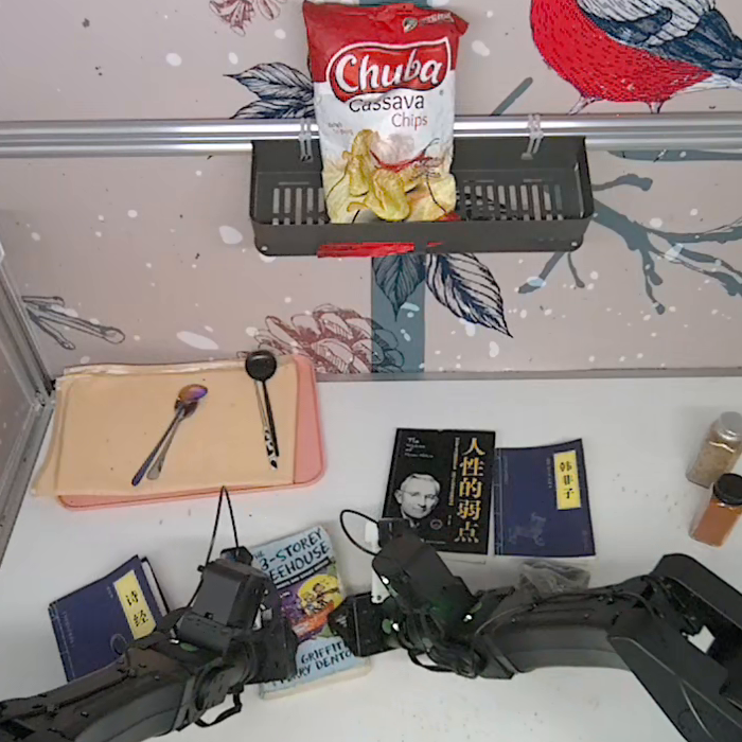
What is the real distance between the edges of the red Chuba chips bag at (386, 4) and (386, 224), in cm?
22.8
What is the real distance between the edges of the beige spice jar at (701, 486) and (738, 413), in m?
0.11
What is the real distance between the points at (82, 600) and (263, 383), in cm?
43.7
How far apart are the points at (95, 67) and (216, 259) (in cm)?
28.9
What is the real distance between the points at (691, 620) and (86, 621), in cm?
69.2
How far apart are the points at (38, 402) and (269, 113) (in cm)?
61.7
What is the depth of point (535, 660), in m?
0.66
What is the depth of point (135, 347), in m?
1.23
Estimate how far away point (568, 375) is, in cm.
124.9
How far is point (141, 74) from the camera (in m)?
0.92
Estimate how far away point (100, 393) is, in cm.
121.1
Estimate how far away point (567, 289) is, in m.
1.19
